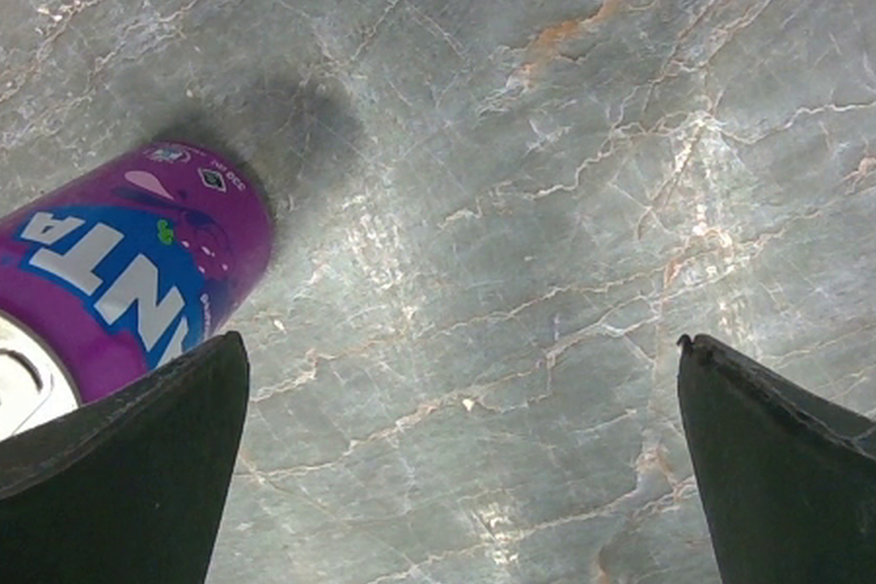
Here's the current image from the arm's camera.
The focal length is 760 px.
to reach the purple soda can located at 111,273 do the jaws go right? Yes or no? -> no
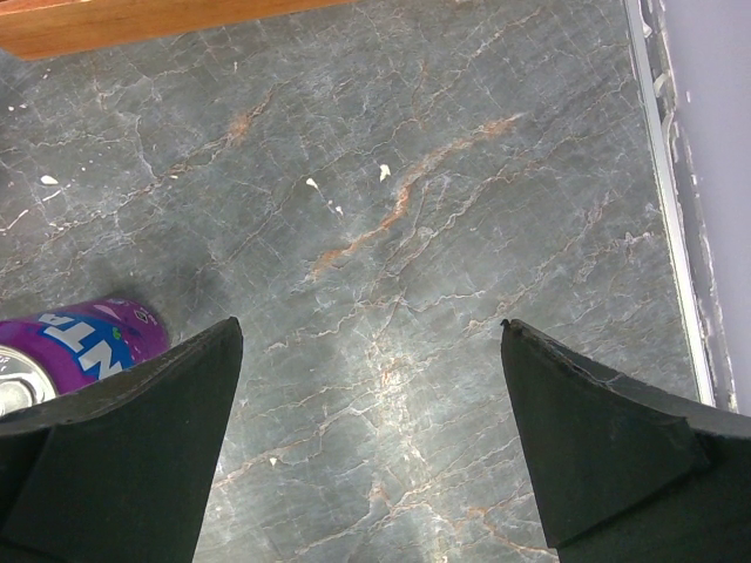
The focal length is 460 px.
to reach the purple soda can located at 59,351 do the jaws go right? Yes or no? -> no
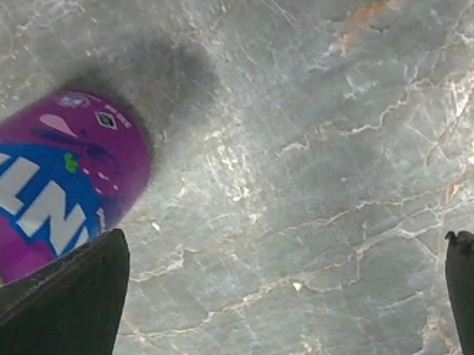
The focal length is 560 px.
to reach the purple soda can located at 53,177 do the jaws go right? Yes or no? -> no
